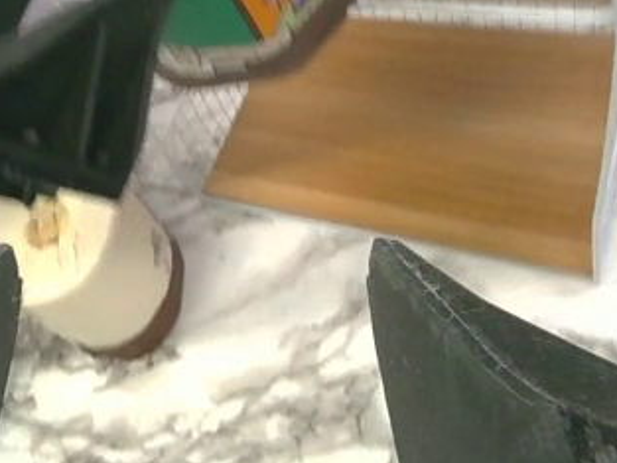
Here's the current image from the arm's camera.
So is the spot at pixel (418, 97) further from the camera than 110 cm, would you say?
nope
what is distance of the spot at pixel (322, 296) to the camera
roughly 56.1 cm
Which of the spot at pixel (511, 391) or the spot at pixel (52, 237) is the shorter distance from the camera?
the spot at pixel (511, 391)
